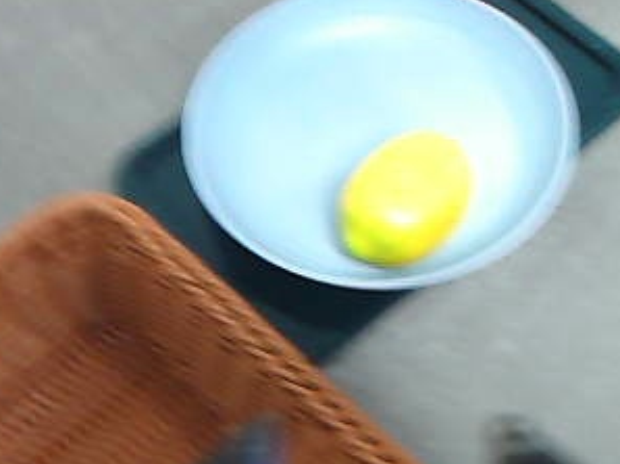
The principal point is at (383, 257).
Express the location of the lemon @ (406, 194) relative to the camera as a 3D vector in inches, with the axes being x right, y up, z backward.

(0.4, 1.2, -17.4)

